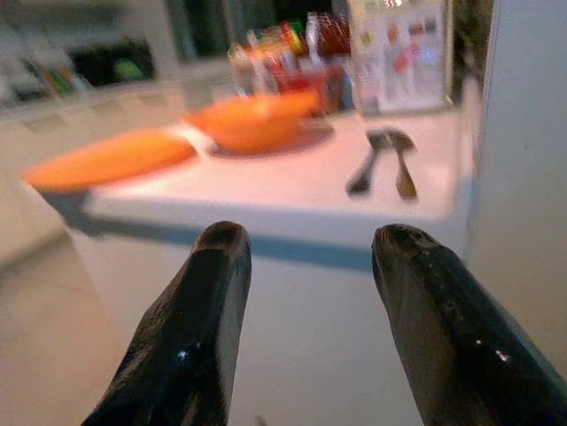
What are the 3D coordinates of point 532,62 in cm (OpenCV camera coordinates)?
(14.1, -8.3, 20.4)

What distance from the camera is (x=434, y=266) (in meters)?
0.072

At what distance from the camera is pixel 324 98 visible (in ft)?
2.013

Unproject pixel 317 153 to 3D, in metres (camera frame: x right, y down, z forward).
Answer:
(0.043, -0.070, 0.458)

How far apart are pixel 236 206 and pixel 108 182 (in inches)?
8.14

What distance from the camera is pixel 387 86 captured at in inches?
22.16

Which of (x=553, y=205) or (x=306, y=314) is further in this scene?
(x=306, y=314)

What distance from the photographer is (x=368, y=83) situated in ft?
1.881

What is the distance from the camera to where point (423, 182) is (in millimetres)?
326

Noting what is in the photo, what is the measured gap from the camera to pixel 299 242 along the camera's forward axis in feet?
1.079

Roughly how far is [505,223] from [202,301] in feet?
0.833

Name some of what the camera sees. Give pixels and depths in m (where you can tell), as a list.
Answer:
- bowl (252, 121)
- spoons (406, 185): 0.325 m

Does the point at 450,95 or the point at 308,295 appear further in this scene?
the point at 450,95

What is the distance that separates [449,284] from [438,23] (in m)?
0.542

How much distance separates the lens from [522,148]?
8.91 inches

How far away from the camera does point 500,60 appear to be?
0.210 m

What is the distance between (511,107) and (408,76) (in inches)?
14.09

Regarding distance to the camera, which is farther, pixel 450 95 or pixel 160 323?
pixel 450 95
